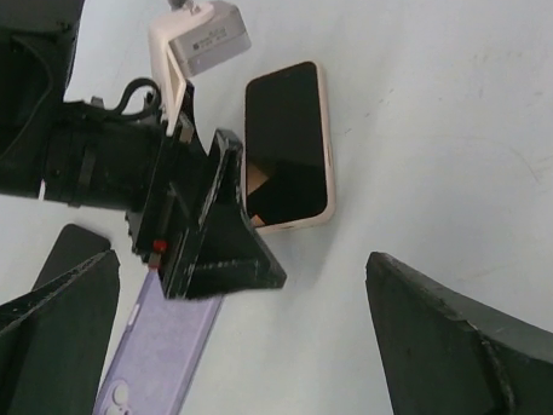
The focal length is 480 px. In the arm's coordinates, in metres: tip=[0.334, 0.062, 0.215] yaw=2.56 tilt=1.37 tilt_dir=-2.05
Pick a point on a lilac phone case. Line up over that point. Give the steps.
Lilac phone case: pixel (159, 352)
Spot straight below the gripper: (385, 354)
Offset right in the image ≈ -0.184 m
Offset up in the image ≈ 0.016 m
Image right, in the arm's axes = (cos(yaw), sin(yaw)) = (cos(2.56), sin(2.56)) = (-0.836, 0.549)
Image up, in the arm's axes = (-sin(yaw), cos(yaw)) = (-0.549, -0.836)
Move = offset right · image right + offset up · image up = -0.184 · (-0.836, 0.549) + 0.016 · (-0.549, -0.836) = (0.145, -0.114) m
New position = tip + move = (0.334, 0.062) + (0.145, -0.114) = (0.479, -0.052) m
Distance to move = √(0.145² + (-0.114)²) = 0.184 m
Lined up before the move (within 0.02 m)? 0.184 ≥ 0.02, so no
